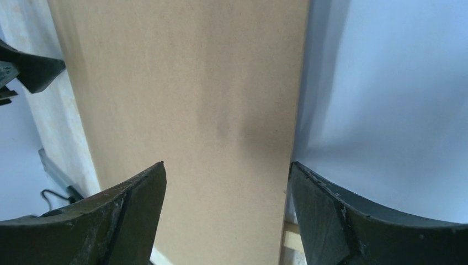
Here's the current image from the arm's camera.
### So how far away from us is the board at <188, 99> in this picture?
A) 8.3 in B) 1.5 in C) 2.7 in D) 4.7 in
A

### Which way, and how far, should the hand shift sideways to be centered on the white sheet at <386, 99>?
A) 3.1 in to the right B) 3.1 in to the left
A

### Is the target, the board at <188, 99>, left or right of where the fingers are?
A) left B) right
A

### What forward distance along the gripper's axis separates the fingertips from the white sheet at <386, 99> (inches)?
0.3 in

